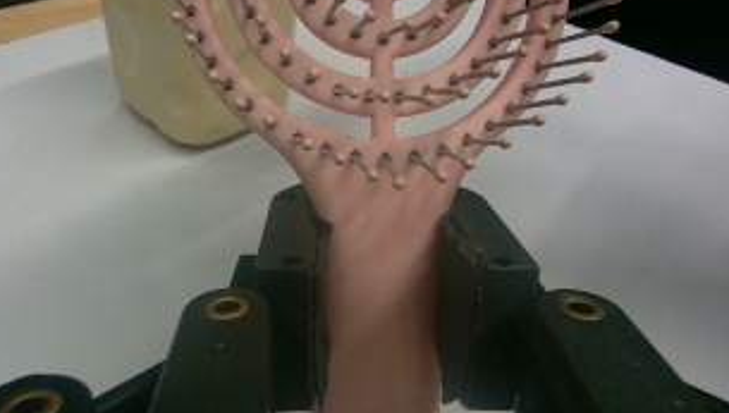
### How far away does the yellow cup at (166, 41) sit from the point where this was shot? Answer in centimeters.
24 cm

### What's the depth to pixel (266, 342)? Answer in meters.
0.06 m

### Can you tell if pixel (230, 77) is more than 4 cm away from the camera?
yep

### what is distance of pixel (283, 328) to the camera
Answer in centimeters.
8 cm

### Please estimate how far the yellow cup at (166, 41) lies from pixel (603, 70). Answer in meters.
0.35 m

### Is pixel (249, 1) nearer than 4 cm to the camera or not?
nope

